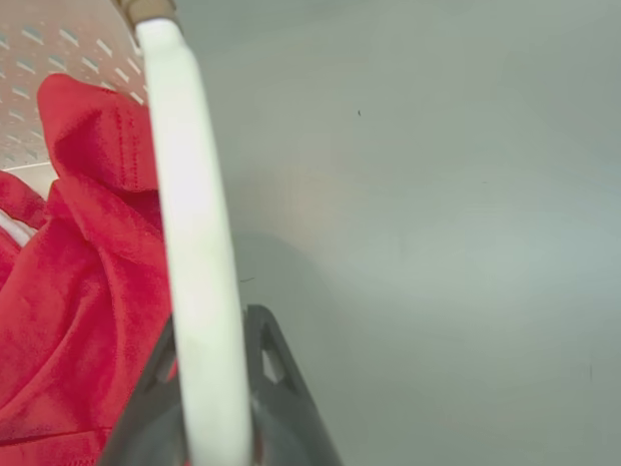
(1) Please tell me the depth of the point at (x=484, y=57) as seen from the camera. Report lengths in millimeters. A rough figure will do. Number only.
Solution: 240
(2) Guess how far the point at (x=282, y=295) is from the lens. Report lengths in millimeters. A rough figure will do. Number only.
Solution: 230
(3) Please compare the point at (x=579, y=200) and the point at (x=171, y=66) and say which is nearer to the camera.
Solution: point at (x=171, y=66)
